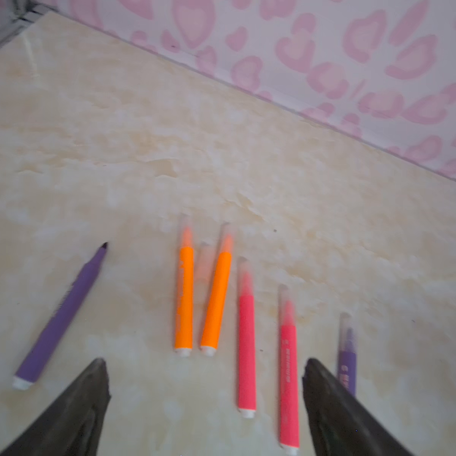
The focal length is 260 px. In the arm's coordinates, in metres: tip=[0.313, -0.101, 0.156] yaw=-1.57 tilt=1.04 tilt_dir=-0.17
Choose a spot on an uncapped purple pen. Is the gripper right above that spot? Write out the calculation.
Uncapped purple pen: pixel (61, 316)
Where the gripper would land: (152, 388)
Error right in the image ≈ -0.081 m
Error up in the image ≈ 0.048 m
Image right, in the arm's axes = (cos(yaw), sin(yaw)) = (cos(-1.57), sin(-1.57)) = (0.001, -1.000)
Image up, in the arm's axes = (-sin(yaw), cos(yaw)) = (1.000, 0.001)
Move = error right × image right + error up × image up = -0.081 × (0.001, -1.000) + 0.048 × (1.000, 0.001) = (0.048, 0.081) m
New position = tip + move = (0.313, -0.101) + (0.048, 0.081) = (0.361, -0.020) m
Distance to move = √(0.048² + 0.081²) = 0.094 m
Lined up (within 0.02 m)? 0.094 ≥ 0.02, so no
